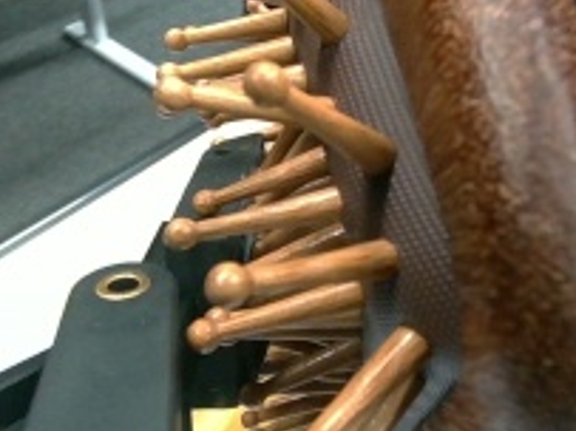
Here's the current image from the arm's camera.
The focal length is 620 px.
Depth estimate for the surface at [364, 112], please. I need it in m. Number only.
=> 0.074
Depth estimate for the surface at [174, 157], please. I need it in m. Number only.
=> 0.586
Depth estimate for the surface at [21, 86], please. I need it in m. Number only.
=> 1.740
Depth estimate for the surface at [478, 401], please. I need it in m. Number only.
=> 0.060
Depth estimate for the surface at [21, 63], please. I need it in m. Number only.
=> 1.813
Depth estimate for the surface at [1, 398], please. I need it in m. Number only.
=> 0.073
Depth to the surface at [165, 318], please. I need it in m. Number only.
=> 0.073
